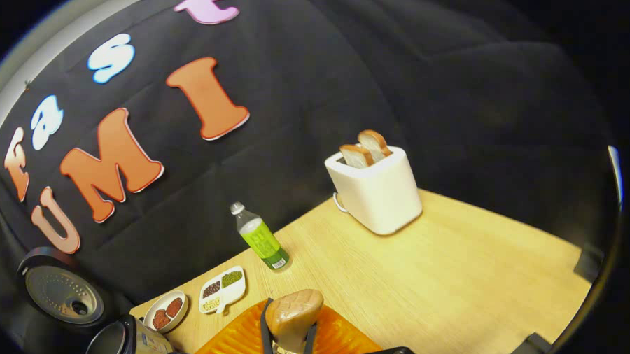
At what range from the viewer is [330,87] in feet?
2.368

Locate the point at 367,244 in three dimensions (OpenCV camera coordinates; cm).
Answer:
(11.4, 15.6, 43.9)

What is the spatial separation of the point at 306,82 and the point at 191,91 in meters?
0.372

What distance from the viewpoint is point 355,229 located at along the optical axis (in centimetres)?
51.1

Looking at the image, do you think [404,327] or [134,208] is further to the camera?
[134,208]

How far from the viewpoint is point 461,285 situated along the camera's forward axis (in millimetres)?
233

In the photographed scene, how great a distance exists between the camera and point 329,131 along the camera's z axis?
2.453 ft

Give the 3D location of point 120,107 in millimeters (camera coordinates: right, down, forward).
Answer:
(-608, -287, 484)

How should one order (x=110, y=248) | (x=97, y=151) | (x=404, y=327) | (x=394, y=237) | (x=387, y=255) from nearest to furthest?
(x=404, y=327) < (x=387, y=255) < (x=394, y=237) < (x=97, y=151) < (x=110, y=248)

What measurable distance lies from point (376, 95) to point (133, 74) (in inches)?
34.19

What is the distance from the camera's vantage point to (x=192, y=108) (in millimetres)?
586

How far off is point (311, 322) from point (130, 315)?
0.474m

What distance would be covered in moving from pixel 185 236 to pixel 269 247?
0.378m

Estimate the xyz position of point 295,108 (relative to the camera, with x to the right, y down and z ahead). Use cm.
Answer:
(-5.6, -25.5, 69.6)

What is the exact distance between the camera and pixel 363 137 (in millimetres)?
445

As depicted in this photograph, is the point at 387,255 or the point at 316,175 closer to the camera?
the point at 387,255

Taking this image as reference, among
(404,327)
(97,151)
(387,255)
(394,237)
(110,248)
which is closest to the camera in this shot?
(404,327)

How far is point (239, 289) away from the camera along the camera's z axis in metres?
0.452

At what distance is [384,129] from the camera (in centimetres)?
81.8

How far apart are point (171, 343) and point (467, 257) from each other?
68.8 centimetres

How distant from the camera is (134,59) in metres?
0.468

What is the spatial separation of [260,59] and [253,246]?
0.644 metres

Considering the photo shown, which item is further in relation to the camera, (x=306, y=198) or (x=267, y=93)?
(x=306, y=198)
